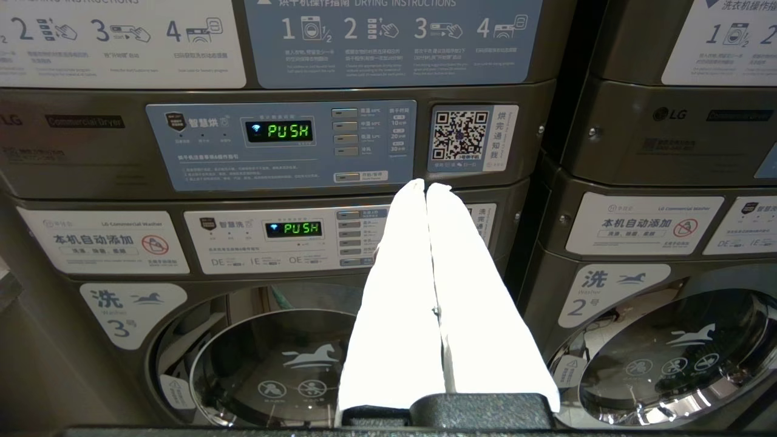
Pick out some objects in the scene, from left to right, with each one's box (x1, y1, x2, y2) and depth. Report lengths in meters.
1. stacked washer dryer: [0, 0, 574, 426]; 0.467 m
2. stacked washer dryer: [518, 0, 777, 430]; 0.672 m

